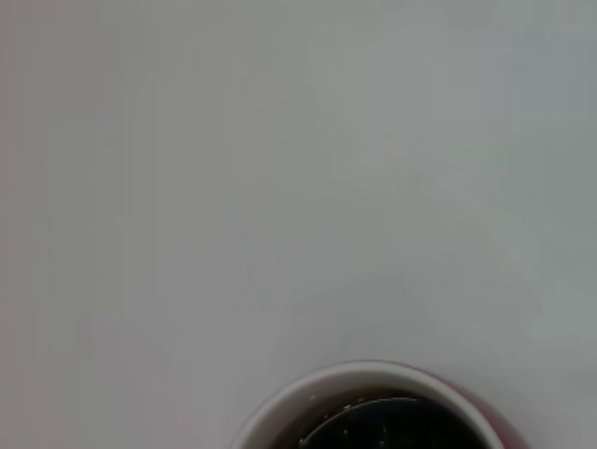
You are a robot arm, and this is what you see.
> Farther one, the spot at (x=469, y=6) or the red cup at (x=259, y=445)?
the spot at (x=469, y=6)
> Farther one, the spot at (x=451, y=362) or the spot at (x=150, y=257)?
the spot at (x=150, y=257)
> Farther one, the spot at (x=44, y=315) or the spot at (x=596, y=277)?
the spot at (x=44, y=315)
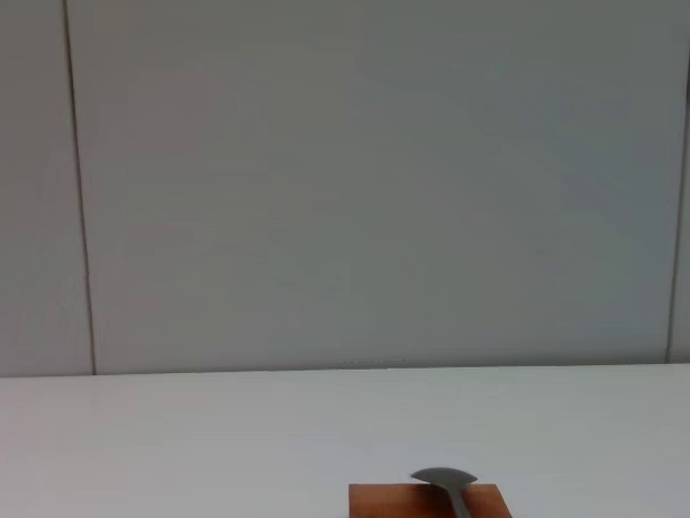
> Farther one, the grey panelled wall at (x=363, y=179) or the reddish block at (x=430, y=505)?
the grey panelled wall
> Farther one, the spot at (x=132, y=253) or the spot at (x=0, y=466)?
the spot at (x=132, y=253)
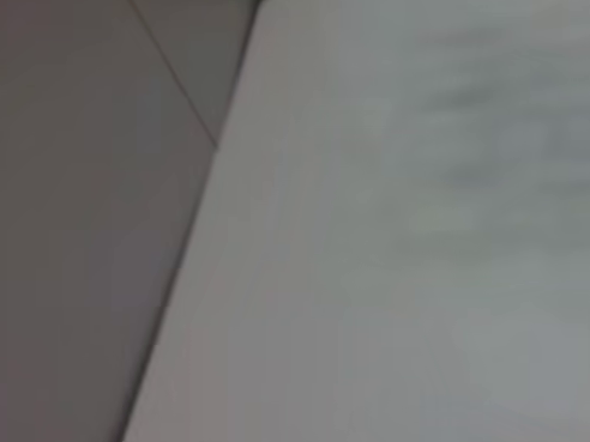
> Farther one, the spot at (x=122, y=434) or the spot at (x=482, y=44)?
the spot at (x=482, y=44)
